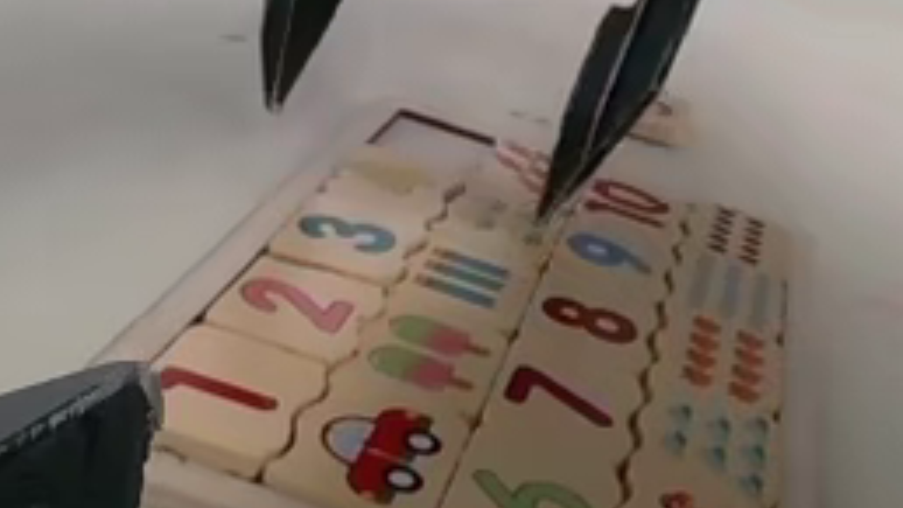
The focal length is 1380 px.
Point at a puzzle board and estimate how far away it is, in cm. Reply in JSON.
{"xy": [533, 432], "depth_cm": 25.6}
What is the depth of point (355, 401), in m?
0.25
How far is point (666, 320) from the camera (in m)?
0.32
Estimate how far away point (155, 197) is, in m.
0.30
